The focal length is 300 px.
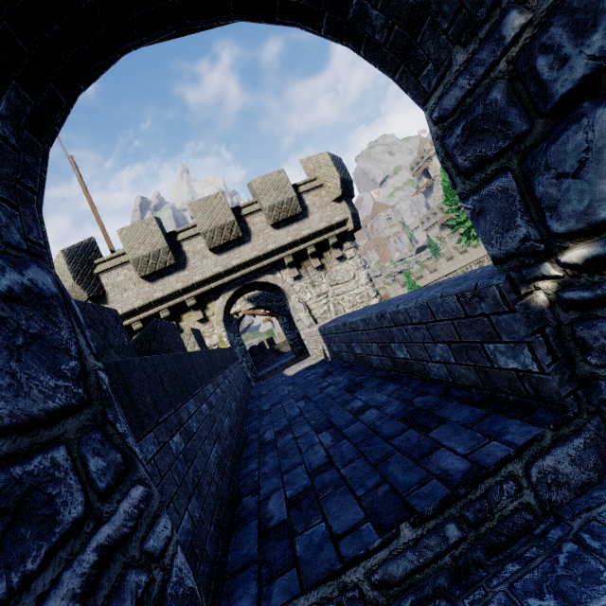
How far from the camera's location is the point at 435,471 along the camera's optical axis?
85.4 inches

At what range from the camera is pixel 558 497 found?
1974mm

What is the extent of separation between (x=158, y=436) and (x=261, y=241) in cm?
1006

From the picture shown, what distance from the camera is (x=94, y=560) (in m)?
1.15

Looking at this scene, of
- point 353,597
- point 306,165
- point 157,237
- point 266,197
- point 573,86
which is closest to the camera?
point 573,86

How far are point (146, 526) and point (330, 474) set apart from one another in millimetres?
1693

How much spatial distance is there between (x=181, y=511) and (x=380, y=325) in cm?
328

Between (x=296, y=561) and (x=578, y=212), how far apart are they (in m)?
2.70

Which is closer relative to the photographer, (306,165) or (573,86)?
(573,86)

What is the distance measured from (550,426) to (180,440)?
278 cm

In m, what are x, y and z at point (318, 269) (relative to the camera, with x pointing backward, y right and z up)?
(-12.37, 0.64, 1.37)

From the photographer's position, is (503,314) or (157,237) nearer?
(503,314)

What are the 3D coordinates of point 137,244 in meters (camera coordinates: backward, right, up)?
(-10.51, -5.73, 2.02)

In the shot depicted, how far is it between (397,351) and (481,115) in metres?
3.03

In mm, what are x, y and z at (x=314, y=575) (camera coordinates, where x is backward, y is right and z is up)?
(-1777, 69, -1597)

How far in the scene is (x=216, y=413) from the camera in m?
4.24

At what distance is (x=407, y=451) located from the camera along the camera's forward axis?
8.36 ft

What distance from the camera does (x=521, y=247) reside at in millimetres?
2084

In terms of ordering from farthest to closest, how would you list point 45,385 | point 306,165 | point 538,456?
point 306,165 > point 538,456 > point 45,385

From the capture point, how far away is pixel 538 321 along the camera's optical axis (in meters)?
2.12

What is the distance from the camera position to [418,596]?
5.81 ft

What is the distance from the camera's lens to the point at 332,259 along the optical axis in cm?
1251

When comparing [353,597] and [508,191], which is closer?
[353,597]
